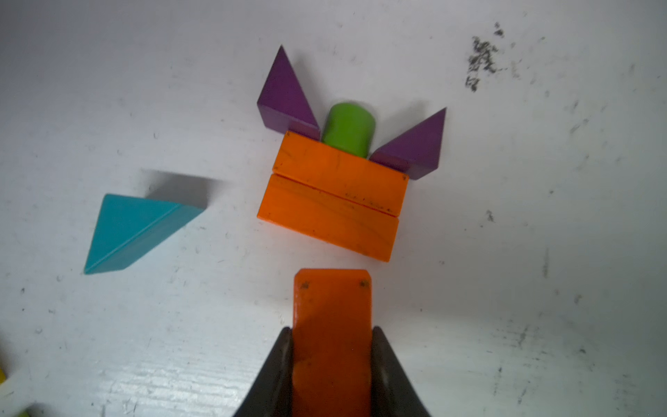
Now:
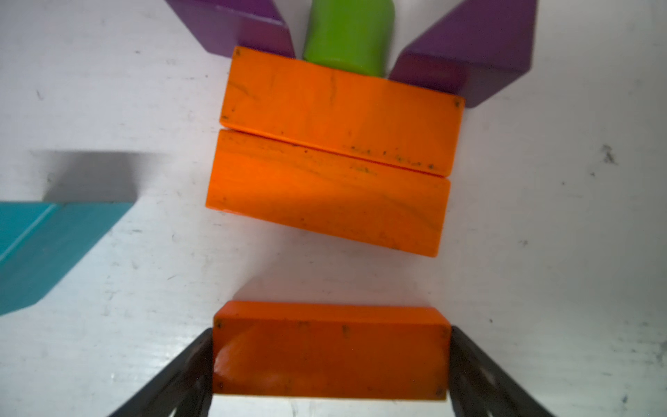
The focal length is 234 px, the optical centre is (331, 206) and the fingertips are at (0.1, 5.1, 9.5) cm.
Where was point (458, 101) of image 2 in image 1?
[405, 177]
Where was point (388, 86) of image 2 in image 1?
[368, 164]
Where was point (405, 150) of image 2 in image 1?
[375, 199]
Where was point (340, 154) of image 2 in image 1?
[339, 196]
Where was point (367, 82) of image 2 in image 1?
[357, 160]
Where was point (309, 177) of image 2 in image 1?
[320, 207]
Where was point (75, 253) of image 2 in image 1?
[163, 237]
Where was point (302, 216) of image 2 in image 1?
[314, 229]
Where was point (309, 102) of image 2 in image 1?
[324, 166]
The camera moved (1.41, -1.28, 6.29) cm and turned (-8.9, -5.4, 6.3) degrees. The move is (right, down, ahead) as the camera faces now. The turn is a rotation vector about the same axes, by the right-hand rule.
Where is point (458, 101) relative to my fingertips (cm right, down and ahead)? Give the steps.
Same point in image 1: (405, 177)
Lens distortion: small
Corrected for the turn = (405, 177) rotated by (8.9, 5.4, -6.3) degrees = (427, 127)
Parallax in x = 427 - 458 = -31 px
Pixels from centre = 427 - 331 = 96 px
Depth = (focal length * move right - pixels from centre * move ahead) / parallax = (234 * 1.41 - 96 * 6.29) / (-31) = (329.94 - 603.84) / (-31) = -273.9 / (-31) = 8.8 cm
Right of the camera ~ 4.8 cm
Down from the camera ~ -3.7 cm
Offset = (right, down, depth) - fingertips = (4.8, -3.7, 8.8) - (0.1, 5.1, 9.5) = (4.7, -8.8, -0.7) cm
If I closed now, would that point be between the fingertips? no
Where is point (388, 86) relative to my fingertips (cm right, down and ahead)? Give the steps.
Same point in image 1: (368, 164)
Lens distortion: small, but non-square pixels can throw off triangulation
Depth by eye ~ 8.7 cm
Right of the camera ~ 2.1 cm
Down from the camera ~ -4.2 cm
Offset = (right, down, depth) - fingertips = (2.1, -4.2, 8.7) - (0.1, 5.1, 9.5) = (2.0, -9.3, -0.8) cm
If I closed now, would that point be between the fingertips? no
